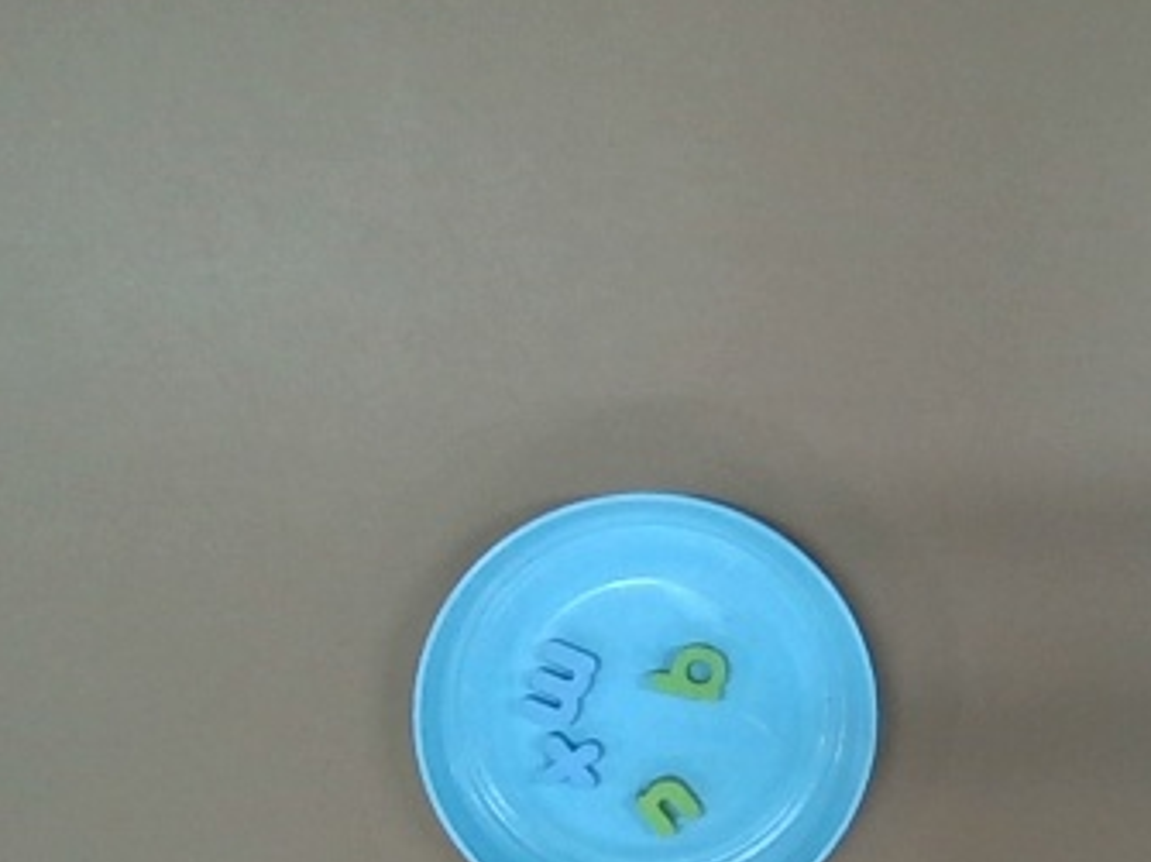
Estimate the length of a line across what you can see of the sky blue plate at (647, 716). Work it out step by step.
Actual size ≈ 19.8 cm
Edge pixels: (417, 717), (874, 717)
Apparent size = 874 - 417 = 457 px
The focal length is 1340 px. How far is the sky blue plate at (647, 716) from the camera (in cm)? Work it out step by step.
Depth = focal length × actual size / apparent size = 1340 × 19.8 / 457 = 58.1 cm
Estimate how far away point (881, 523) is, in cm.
59.2
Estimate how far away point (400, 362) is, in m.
0.568
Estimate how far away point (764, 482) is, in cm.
58.6
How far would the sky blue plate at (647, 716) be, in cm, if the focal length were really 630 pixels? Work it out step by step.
Depth = focal length × actual size / apparent size = 630 × 19.8 / 457 = 27.3 cm
